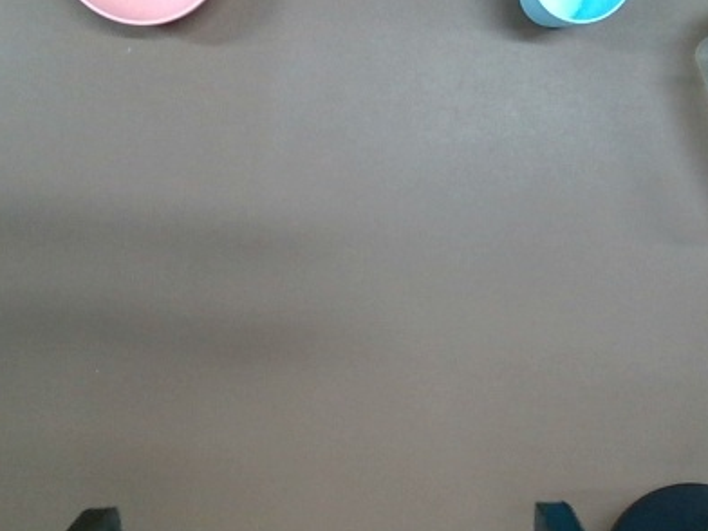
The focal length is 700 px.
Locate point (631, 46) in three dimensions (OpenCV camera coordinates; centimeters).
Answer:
(23.3, -18.4, 57.4)

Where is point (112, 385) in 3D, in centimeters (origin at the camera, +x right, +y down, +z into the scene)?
(-21.3, 10.6, 62.5)

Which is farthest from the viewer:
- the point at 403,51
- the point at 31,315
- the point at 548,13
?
the point at 31,315

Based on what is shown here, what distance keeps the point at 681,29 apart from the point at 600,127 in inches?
4.11

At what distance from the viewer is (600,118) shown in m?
0.584

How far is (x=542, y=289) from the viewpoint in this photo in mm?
608

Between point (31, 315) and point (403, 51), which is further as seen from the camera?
point (31, 315)

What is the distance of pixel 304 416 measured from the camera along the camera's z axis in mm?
628

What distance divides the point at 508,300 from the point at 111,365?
354mm

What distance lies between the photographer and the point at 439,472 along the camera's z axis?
25.04 inches

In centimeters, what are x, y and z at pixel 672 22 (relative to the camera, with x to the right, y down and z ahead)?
(26.7, -20.4, 57.1)

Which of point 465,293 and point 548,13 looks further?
point 465,293

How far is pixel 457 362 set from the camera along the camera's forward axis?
0.618m

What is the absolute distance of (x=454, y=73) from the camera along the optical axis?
1.900ft

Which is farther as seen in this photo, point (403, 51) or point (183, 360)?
point (183, 360)

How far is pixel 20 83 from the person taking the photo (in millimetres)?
583

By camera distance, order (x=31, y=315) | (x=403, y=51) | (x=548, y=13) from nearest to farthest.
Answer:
(x=548, y=13) < (x=403, y=51) < (x=31, y=315)

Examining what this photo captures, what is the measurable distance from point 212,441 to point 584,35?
1.567 ft

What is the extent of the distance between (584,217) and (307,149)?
24.4 cm

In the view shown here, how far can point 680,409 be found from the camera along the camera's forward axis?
24.59 inches

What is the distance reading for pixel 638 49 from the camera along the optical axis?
57.5cm

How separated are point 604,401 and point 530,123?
258 mm

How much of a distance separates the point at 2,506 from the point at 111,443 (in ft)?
0.389
